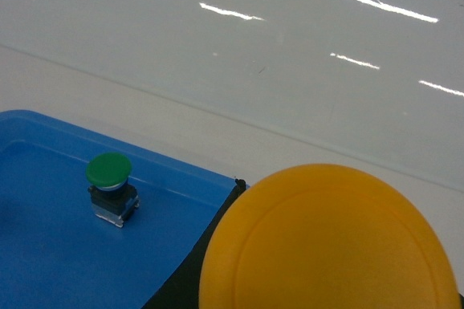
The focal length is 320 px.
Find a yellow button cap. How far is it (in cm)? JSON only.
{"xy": [328, 245], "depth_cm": 6.4}
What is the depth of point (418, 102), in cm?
45.8
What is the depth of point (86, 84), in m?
0.48
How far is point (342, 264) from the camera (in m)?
0.06
